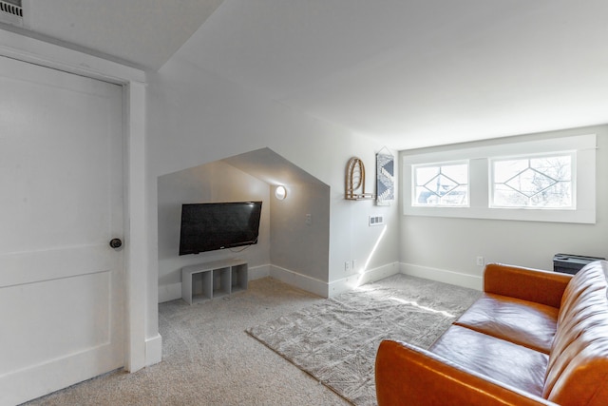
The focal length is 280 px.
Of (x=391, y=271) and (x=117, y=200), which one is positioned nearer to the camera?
(x=117, y=200)

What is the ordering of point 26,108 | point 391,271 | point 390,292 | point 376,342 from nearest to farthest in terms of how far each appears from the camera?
point 26,108
point 376,342
point 390,292
point 391,271

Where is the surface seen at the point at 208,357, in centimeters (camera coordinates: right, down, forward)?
(-75, 121, 216)

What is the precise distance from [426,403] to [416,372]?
0.11m

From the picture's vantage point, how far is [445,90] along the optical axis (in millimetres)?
2348

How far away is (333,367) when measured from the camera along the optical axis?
205 cm

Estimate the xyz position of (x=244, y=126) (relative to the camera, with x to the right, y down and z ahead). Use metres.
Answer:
(-0.55, -0.71, 2.58)

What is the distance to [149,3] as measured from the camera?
1291 mm

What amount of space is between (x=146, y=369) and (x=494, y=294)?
9.22 ft

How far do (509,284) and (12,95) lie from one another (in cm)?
369

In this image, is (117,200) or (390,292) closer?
(117,200)

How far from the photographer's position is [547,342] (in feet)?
5.23

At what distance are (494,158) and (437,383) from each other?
3737mm

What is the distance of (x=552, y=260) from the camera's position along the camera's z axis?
11.1 ft

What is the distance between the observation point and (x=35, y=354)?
1.68m

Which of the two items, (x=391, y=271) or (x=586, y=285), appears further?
(x=391, y=271)

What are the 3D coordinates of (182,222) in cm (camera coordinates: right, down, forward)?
(-140, 22, 319)

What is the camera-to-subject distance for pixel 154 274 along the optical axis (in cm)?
206

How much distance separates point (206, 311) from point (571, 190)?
14.8 ft

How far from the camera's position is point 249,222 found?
3826mm

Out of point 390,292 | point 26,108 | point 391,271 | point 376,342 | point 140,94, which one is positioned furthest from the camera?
point 391,271

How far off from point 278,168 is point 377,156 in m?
1.67

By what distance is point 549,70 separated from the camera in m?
1.96
